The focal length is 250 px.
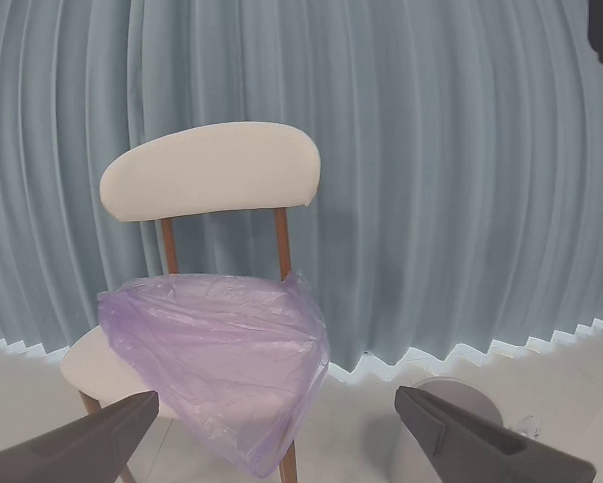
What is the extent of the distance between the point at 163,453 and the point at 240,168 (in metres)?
0.757

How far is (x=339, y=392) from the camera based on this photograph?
773 millimetres

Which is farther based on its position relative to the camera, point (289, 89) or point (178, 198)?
point (289, 89)

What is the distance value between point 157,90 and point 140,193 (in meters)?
0.339

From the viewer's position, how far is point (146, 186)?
1.496 ft

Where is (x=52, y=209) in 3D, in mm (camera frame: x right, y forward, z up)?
(-875, 650, 139)

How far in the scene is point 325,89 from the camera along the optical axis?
0.636 m

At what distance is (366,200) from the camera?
694 mm

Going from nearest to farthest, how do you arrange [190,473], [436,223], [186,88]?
[190,473]
[186,88]
[436,223]

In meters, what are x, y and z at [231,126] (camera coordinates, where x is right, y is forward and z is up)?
(-0.130, 0.462, 0.224)

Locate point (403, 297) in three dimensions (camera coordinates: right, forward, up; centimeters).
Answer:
(31.7, 75.0, -16.6)

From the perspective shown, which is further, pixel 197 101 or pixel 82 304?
pixel 82 304

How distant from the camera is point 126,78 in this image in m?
0.573

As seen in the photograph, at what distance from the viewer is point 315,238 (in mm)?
771

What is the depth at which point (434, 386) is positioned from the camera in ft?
1.642

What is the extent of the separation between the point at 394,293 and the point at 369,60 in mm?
680

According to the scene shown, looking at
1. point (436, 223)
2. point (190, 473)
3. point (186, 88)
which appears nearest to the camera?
point (190, 473)

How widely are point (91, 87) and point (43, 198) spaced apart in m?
0.444

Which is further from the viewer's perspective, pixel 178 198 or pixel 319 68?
pixel 319 68

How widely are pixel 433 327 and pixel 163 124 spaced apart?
1073 millimetres

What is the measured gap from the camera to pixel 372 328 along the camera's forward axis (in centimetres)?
84.3

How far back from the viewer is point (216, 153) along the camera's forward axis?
461 millimetres

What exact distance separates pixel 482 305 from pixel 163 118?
1211 millimetres
